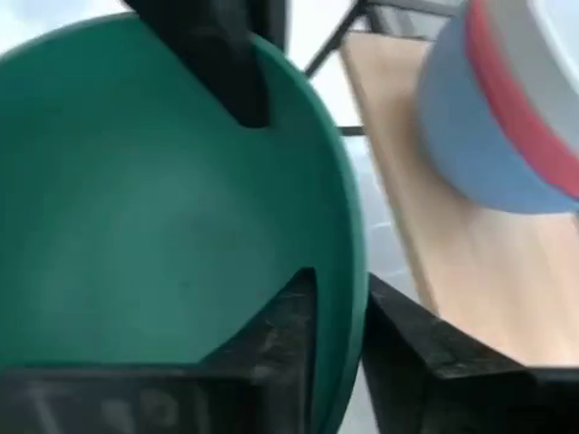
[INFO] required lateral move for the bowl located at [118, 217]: left
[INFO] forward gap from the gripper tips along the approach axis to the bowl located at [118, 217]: 0.059 m
